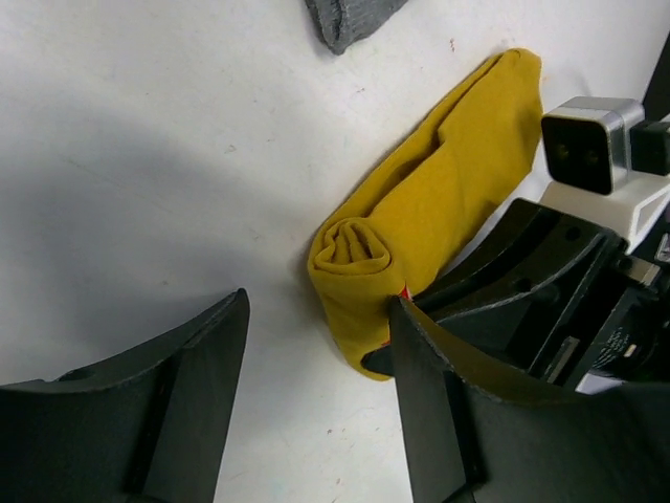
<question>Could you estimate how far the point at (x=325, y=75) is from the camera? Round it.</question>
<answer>15 cm</answer>
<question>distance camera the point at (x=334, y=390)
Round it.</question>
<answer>21 cm</answer>
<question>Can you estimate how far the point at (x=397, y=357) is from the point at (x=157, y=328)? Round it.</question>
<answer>8 cm</answer>
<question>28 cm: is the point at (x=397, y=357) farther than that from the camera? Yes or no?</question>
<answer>No</answer>
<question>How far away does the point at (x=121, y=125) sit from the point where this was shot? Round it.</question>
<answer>11 cm</answer>
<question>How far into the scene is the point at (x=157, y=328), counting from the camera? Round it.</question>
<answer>13 cm</answer>
